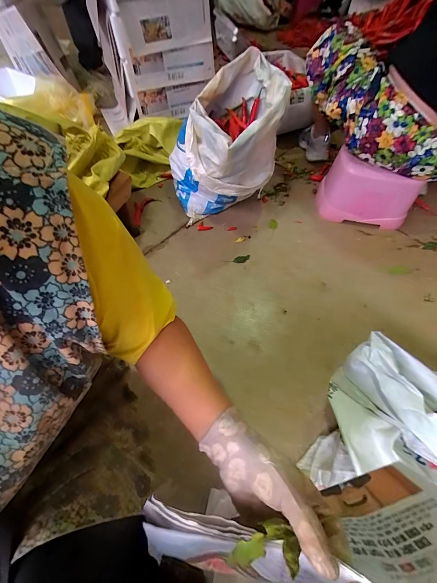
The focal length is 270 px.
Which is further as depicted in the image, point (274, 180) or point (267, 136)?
point (274, 180)

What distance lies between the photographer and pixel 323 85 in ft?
2.992

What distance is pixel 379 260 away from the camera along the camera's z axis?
0.956 metres

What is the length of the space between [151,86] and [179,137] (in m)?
0.343

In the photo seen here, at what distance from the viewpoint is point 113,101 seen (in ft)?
4.278

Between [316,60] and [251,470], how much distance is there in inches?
46.37

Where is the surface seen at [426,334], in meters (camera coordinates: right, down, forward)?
(0.642, 0.133, 0.838)

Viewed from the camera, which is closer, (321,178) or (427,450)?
(427,450)

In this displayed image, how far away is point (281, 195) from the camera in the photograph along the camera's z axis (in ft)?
3.576

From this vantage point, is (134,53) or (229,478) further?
(134,53)

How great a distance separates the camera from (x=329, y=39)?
2.799 feet

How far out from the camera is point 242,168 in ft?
2.663

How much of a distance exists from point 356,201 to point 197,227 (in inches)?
24.02

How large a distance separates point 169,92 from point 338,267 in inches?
38.78

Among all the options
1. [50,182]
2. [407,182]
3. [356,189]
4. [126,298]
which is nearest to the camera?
[50,182]

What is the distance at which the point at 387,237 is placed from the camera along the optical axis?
1000 millimetres

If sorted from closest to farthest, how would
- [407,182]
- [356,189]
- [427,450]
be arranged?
[427,450]
[407,182]
[356,189]

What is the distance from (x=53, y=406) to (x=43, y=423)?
0.015 meters

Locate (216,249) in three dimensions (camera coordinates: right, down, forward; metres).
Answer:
(-0.008, -0.148, 0.961)

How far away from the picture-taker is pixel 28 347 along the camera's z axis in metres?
0.199

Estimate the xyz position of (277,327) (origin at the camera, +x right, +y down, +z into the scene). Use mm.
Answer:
(178, 108, 825)

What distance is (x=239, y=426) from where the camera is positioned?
29.3 centimetres

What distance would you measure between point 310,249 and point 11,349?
3.026 ft
